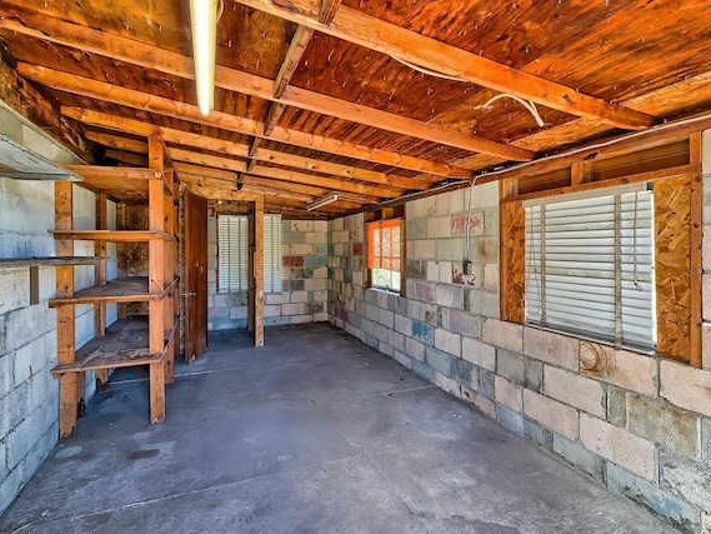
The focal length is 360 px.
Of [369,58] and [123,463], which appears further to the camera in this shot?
[123,463]

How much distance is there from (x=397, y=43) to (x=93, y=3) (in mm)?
1304

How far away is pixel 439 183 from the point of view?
407cm

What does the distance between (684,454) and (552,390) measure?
0.85m

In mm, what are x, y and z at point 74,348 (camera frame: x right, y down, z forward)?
(-2240, 648, 2981)

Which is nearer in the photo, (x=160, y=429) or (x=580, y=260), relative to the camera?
(x=580, y=260)

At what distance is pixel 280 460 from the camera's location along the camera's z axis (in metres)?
2.67

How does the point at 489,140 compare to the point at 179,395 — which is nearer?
the point at 489,140

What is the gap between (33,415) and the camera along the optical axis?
2513 mm

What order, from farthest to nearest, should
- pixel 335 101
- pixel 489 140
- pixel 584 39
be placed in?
pixel 489 140 > pixel 335 101 > pixel 584 39

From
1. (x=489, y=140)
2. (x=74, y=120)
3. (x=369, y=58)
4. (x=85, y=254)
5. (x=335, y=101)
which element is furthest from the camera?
(x=85, y=254)

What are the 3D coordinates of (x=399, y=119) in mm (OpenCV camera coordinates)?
(289, -963, 2371)

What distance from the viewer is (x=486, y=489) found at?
7.64ft

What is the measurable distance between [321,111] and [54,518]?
2787 millimetres

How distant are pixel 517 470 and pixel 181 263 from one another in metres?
4.63

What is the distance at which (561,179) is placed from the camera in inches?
110

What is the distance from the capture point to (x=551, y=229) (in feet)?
9.09

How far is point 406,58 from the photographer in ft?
4.98

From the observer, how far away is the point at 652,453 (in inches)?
82.1

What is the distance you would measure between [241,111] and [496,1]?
71.5 inches

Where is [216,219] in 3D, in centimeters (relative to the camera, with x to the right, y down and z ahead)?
(-260, -90, 696)

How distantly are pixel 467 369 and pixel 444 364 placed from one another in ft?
1.36

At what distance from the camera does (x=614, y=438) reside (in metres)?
2.30
